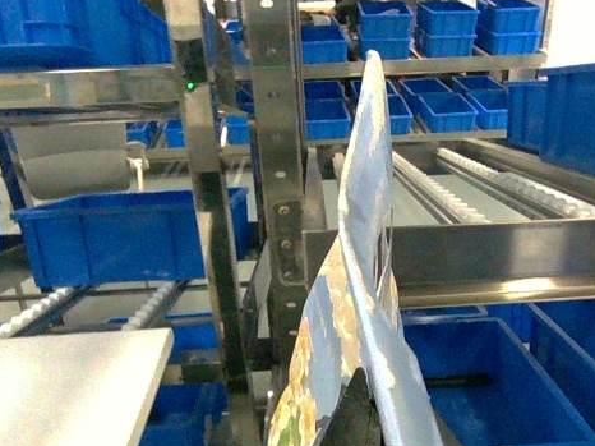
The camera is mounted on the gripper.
(1) how far apart the point at (216,228) and the conveyor at pixel (490,198)
A. 33.6 inches B. 14.7 inches C. 9.7 inches D. 22.2 inches
Solution: D. 22.2 inches
(2) Distance of the point at (24,409) from the lens?
A. 23.9 inches B. 7.5 inches C. 13.4 inches D. 42.4 inches
Solution: A. 23.9 inches
(3) Depth of the point at (317,251) from the viewer?
A. 12.0 inches B. 22.4 inches C. 42.0 inches D. 78.7 inches
Solution: B. 22.4 inches
